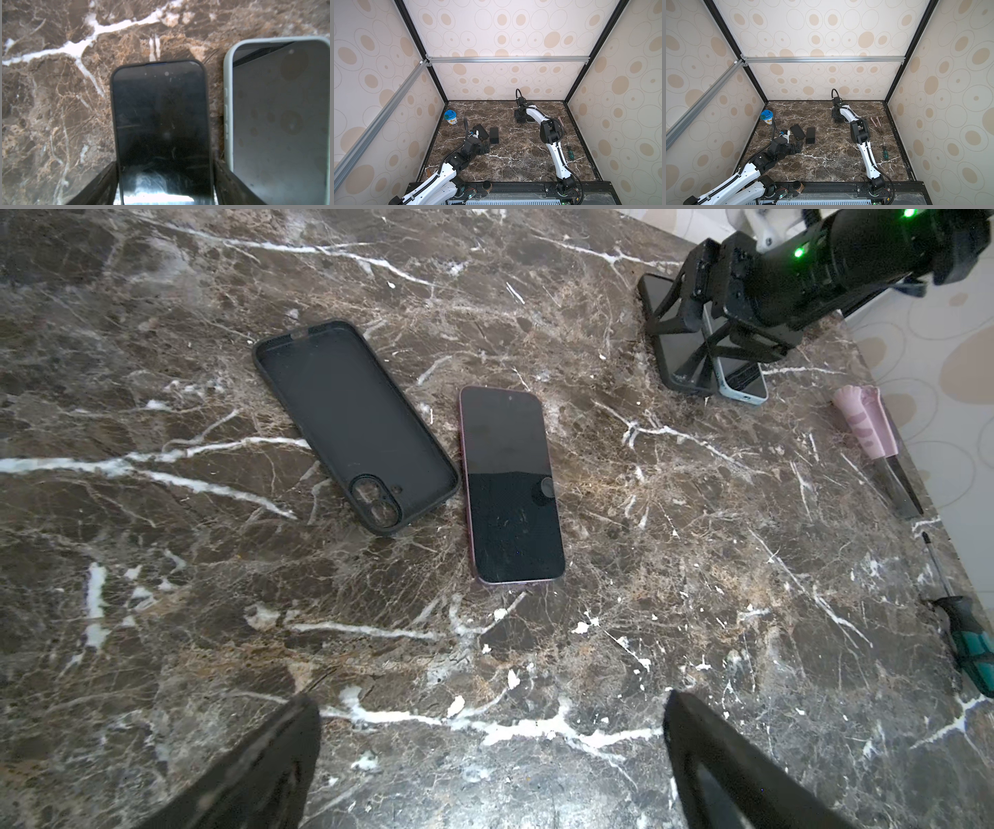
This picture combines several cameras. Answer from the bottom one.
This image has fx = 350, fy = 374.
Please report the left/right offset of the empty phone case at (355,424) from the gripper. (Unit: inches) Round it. Estimate: 4 inches left.
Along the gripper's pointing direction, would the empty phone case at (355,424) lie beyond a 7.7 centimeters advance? Yes
